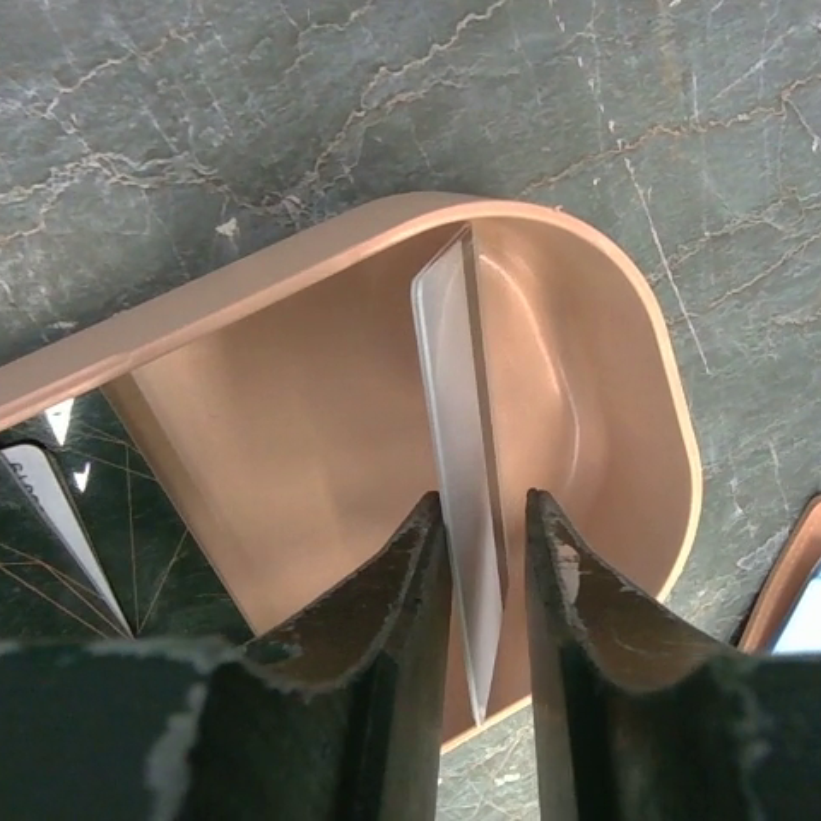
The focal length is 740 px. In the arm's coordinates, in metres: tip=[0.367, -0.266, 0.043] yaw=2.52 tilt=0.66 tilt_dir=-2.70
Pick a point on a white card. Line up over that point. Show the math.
White card: pixel (28, 460)
Where the gripper would land: (447, 459)
Gap right in the image ~ -0.080 m
Gap up in the image ~ 0.017 m
Image right, in the arm's axes = (cos(yaw), sin(yaw)) = (cos(2.52), sin(2.52)) = (-0.813, 0.582)
Image up, in the arm's axes = (-sin(yaw), cos(yaw)) = (-0.582, -0.813)
Move = gap right * image right + gap up * image up = -0.080 * (-0.813, 0.582) + 0.017 * (-0.582, -0.813) = (0.055, -0.060) m
Goal = tip + move = (0.367, -0.266) + (0.055, -0.060) = (0.422, -0.326) m
Distance to move = sqrt(0.055**2 + (-0.060)**2) = 0.081 m
Lined up already (within 0.02 m)? 0.081 >= 0.02, so no
